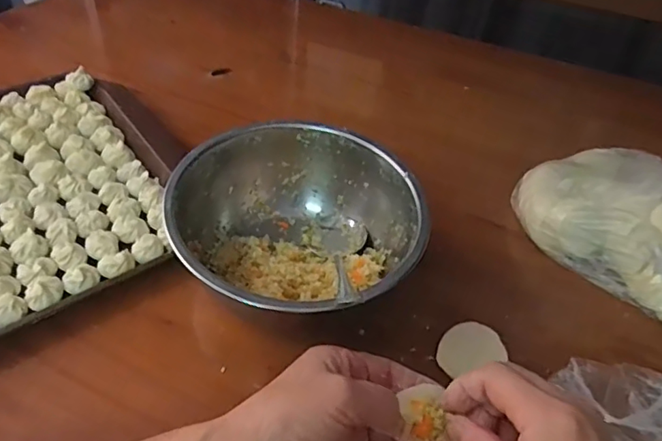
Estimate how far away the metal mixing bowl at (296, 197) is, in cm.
41.6
